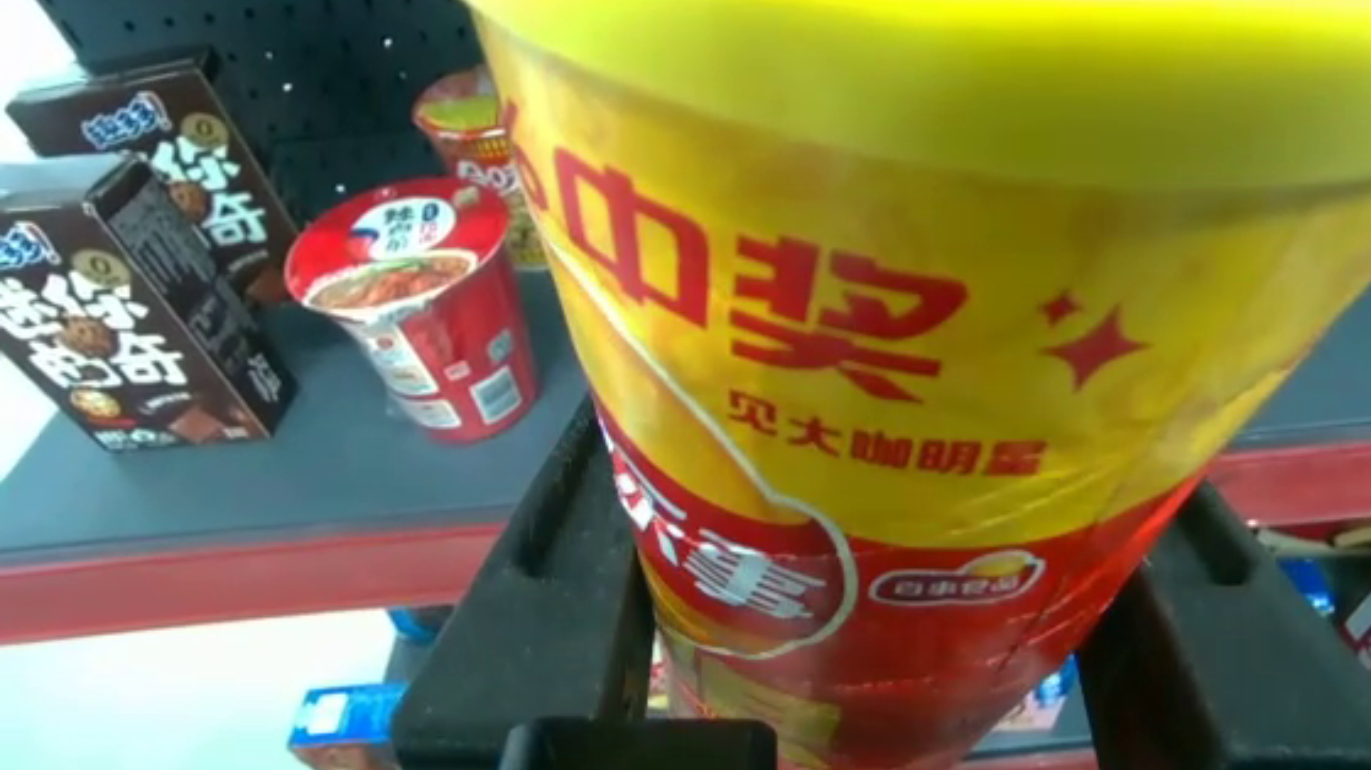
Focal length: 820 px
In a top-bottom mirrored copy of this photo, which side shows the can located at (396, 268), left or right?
left
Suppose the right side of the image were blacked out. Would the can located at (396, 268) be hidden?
no
